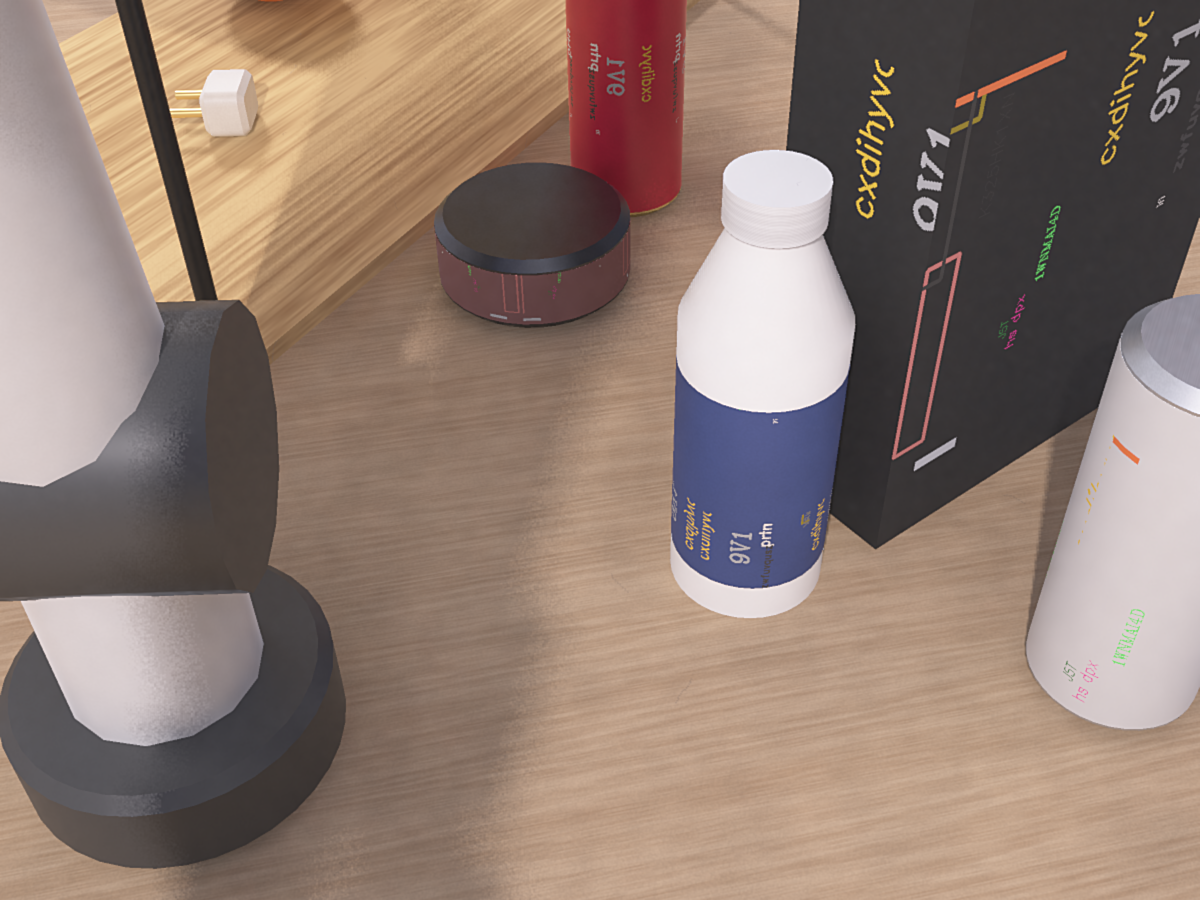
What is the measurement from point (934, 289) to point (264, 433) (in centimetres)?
20.1

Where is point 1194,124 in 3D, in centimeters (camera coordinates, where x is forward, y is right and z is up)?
(45.2, 19.9, 10.9)

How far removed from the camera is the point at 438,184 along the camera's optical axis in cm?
64.8

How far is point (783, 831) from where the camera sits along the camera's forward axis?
0.40 meters

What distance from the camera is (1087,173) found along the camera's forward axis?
42.5cm

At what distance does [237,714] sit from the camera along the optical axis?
15.27 inches

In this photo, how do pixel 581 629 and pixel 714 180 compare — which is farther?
pixel 714 180

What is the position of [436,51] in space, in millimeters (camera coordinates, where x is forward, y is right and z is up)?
(750, -91, 222)

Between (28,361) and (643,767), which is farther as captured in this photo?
(643,767)

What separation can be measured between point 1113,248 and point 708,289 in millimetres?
167

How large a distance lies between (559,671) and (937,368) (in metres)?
0.16

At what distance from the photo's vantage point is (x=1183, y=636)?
0.39 m

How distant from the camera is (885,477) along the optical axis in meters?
0.46

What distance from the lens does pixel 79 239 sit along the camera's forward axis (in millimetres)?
272

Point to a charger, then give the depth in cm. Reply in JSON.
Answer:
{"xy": [223, 103], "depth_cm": 66.8}

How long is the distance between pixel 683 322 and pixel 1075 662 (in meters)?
0.16

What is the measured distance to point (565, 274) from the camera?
55.7 centimetres

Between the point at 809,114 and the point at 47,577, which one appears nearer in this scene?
the point at 47,577
